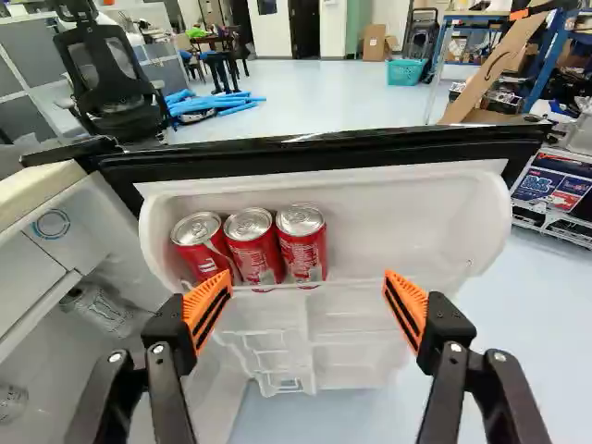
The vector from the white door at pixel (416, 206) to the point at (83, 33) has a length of 1.830 meters.
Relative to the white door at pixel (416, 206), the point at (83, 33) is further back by 0.825 meters.
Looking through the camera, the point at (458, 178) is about 0.239 meters away.
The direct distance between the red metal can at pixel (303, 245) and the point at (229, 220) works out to 0.087 meters.
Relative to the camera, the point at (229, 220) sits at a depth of 0.245 meters.
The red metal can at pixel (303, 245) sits 0.230 meters from the camera.
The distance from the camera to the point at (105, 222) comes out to 0.285 meters.
